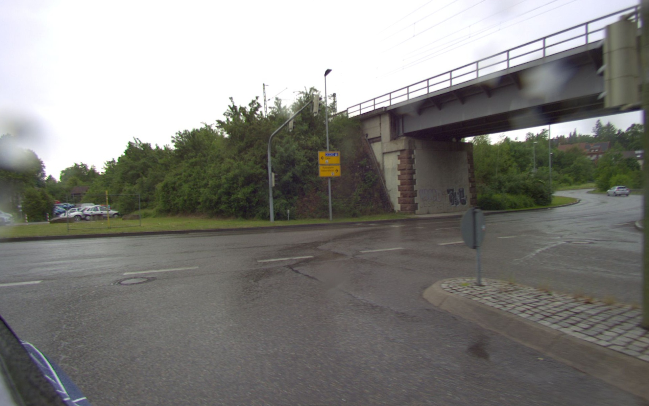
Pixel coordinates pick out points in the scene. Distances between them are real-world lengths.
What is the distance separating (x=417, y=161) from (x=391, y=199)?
3.72m

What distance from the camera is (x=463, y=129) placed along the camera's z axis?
2660cm

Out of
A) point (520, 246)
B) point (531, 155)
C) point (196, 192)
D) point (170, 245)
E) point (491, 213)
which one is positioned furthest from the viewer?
point (531, 155)

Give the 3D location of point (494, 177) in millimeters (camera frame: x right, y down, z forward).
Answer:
(20698, -2781, 39966)

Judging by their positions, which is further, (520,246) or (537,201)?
(537,201)

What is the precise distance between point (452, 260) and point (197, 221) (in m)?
22.1

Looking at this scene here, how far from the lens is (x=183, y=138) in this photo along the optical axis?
34623 millimetres

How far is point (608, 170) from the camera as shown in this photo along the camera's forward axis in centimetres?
6640

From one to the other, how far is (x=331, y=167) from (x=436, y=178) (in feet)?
34.6

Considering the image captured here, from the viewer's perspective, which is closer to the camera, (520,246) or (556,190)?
(520,246)

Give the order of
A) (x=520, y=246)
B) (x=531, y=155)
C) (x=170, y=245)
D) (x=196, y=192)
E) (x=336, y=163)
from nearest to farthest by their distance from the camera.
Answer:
1. (x=520, y=246)
2. (x=170, y=245)
3. (x=336, y=163)
4. (x=196, y=192)
5. (x=531, y=155)

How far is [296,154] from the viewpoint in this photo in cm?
2555

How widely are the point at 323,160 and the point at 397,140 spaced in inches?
325

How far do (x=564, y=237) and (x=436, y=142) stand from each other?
18.7m

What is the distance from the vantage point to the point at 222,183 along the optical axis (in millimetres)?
23231

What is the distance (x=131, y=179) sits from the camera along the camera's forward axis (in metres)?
41.7

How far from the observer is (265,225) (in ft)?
71.4

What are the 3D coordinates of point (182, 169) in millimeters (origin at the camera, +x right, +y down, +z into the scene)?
(-13016, -2995, 31980)

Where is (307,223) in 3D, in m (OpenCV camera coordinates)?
(-0.87, 1.48, 24.00)

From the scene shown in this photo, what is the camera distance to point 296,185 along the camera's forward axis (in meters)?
26.3

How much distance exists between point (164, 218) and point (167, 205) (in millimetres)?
1087

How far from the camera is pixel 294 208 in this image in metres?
25.3

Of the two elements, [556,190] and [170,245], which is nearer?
[170,245]
